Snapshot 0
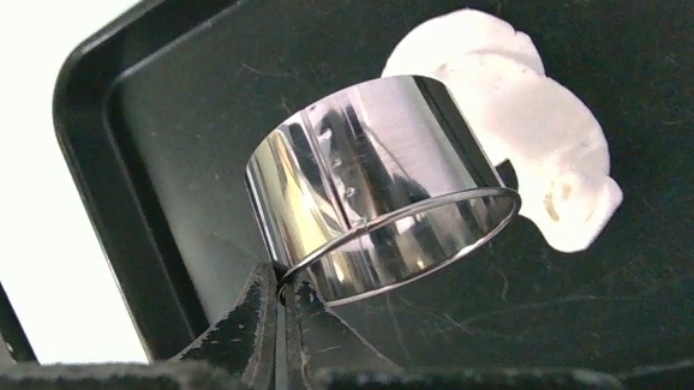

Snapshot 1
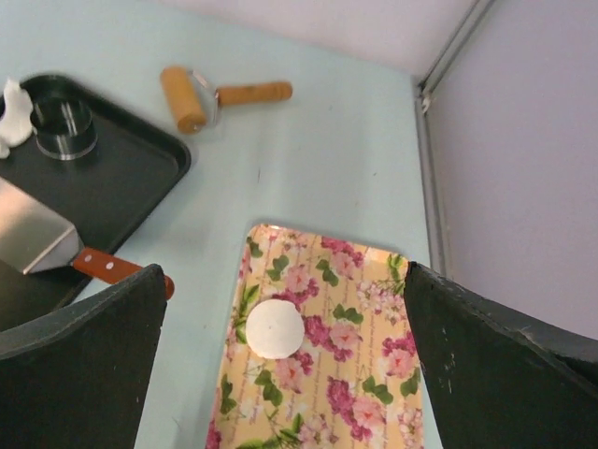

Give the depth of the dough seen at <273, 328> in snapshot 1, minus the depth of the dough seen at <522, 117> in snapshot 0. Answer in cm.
23.4

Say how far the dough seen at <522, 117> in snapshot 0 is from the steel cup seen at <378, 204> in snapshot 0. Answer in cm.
11.4

